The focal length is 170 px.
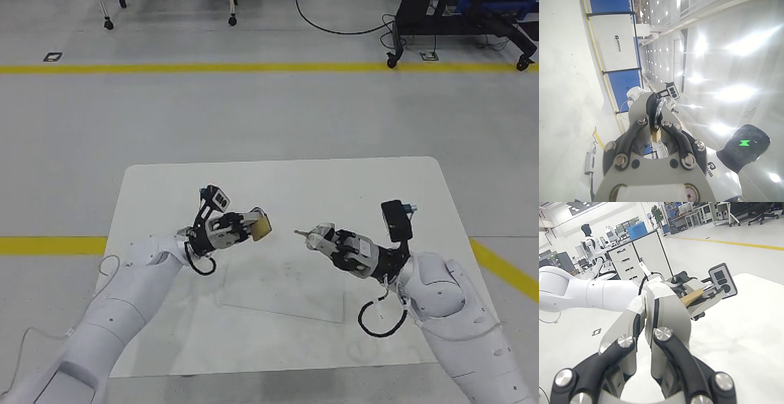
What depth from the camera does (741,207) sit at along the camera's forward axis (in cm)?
440.2

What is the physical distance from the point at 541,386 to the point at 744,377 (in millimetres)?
2180

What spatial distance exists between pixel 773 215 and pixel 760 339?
4865mm

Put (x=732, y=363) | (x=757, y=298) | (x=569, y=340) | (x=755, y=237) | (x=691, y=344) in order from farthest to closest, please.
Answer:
(x=755, y=237) → (x=569, y=340) → (x=757, y=298) → (x=691, y=344) → (x=732, y=363)

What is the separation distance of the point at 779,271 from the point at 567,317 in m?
3.532

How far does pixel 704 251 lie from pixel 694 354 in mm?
3606

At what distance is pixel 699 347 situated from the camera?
476mm

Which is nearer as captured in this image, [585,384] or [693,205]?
[585,384]

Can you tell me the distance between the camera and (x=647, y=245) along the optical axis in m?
2.150

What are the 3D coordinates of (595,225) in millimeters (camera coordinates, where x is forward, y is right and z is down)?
(5623, -2406, -2916)

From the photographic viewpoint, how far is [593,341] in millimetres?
2251

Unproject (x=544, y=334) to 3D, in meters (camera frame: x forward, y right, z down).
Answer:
(2.770, -2.155, 0.595)

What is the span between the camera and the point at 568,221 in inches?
211.12

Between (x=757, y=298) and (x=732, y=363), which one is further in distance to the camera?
(x=757, y=298)

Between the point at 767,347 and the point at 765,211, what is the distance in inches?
196.03

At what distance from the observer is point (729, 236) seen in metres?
4.056

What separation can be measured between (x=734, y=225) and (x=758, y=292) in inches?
199.15

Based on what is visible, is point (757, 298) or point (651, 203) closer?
point (757, 298)

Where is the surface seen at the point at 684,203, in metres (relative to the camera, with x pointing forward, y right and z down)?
(5.543, 0.827, -3.444)

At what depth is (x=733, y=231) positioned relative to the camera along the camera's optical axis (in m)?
4.384

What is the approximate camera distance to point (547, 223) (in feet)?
17.324

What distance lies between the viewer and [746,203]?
4.245 meters

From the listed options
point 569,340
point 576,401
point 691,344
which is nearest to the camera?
point 576,401
